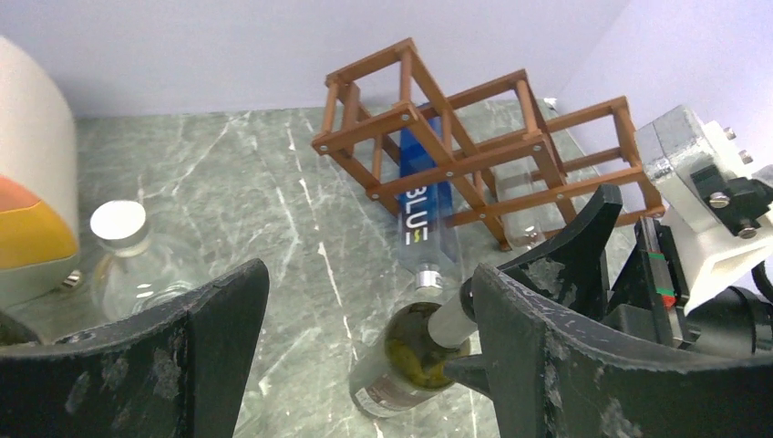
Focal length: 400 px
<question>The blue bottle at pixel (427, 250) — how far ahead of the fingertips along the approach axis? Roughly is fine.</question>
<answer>8 inches.</answer>
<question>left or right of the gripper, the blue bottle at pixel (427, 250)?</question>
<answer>Right.</answer>
